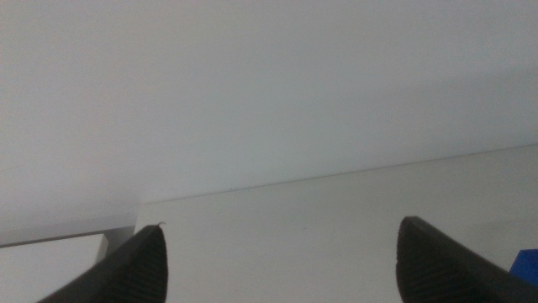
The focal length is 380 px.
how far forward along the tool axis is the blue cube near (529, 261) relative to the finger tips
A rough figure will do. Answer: 0.22 meters.
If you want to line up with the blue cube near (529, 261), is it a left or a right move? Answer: Right, as far as I can tell.
